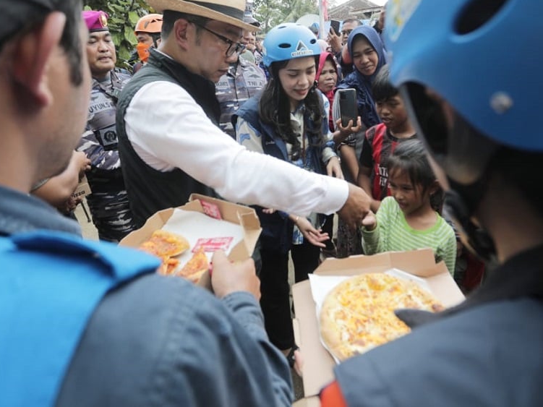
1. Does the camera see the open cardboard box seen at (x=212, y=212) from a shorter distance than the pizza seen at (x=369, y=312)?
no
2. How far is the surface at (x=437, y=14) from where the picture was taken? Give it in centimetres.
The distance between the lens and the surface at (x=437, y=14) is 52.3 cm.
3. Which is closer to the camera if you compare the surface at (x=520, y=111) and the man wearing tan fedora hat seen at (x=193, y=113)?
Checking the surface at (x=520, y=111) against the man wearing tan fedora hat seen at (x=193, y=113), the one with less depth is the surface at (x=520, y=111).
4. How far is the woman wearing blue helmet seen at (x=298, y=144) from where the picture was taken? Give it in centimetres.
The picture puts the woman wearing blue helmet seen at (x=298, y=144) at a depth of 155.7 cm.
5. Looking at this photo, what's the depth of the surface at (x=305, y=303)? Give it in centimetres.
The distance from the camera to the surface at (x=305, y=303) is 100.0 cm.
